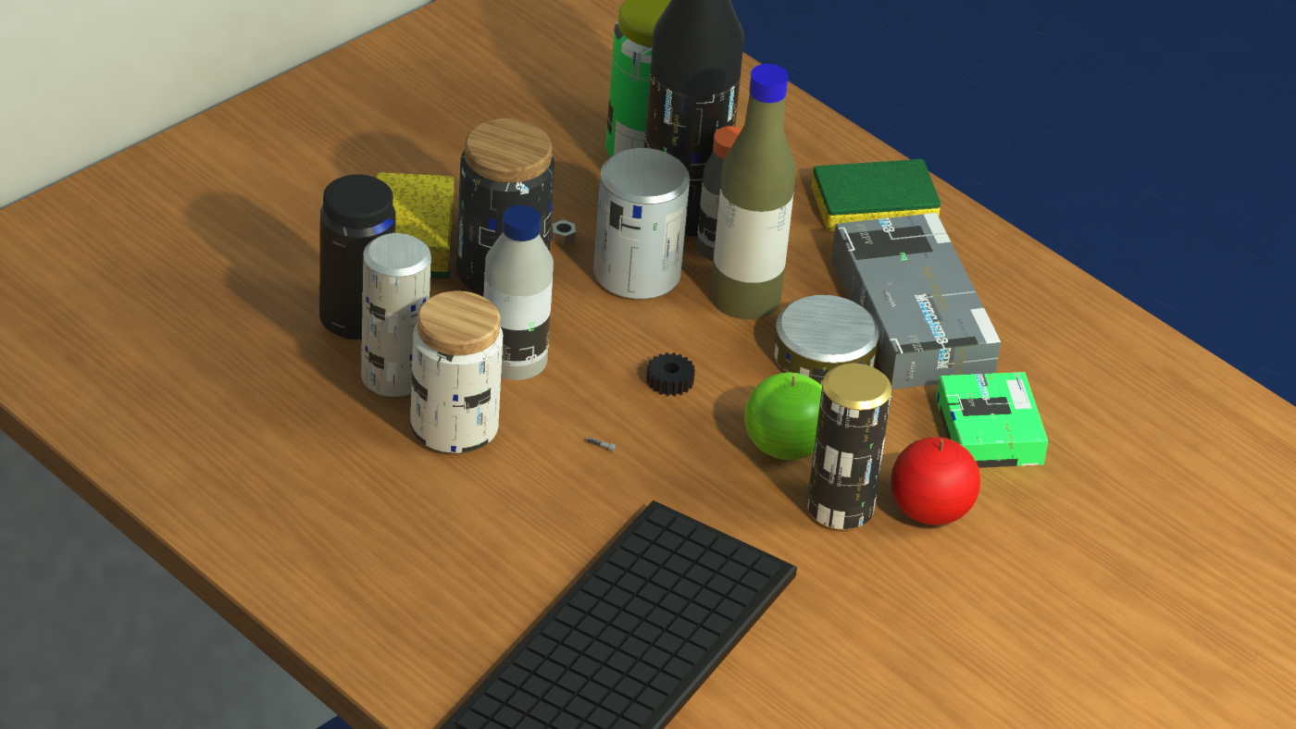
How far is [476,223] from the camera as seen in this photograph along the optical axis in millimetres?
2930

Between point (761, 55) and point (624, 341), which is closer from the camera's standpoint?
point (624, 341)

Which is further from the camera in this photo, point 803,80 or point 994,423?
point 803,80

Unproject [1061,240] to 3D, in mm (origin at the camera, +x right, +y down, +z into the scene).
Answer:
(527, -159, 4544)

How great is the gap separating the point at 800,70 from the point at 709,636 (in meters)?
2.21

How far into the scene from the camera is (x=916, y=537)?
279.2cm

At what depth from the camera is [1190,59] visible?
486.7 centimetres

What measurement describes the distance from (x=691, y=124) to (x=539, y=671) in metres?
0.57

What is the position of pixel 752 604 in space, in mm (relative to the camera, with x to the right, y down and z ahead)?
(79, 182, 2702)

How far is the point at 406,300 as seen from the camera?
280.7 centimetres

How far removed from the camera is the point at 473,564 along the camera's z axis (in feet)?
8.97

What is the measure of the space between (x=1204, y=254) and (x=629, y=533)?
1.95 m

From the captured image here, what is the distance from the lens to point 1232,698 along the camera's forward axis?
105.51 inches

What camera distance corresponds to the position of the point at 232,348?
291.0 cm

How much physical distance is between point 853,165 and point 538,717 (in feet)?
2.37

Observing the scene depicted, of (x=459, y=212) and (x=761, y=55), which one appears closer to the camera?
(x=459, y=212)

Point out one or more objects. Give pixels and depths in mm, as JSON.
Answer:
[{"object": "nut", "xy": [563, 232], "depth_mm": 3037}, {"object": "gear", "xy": [670, 374], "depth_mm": 2900}]

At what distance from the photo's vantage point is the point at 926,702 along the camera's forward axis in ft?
8.71
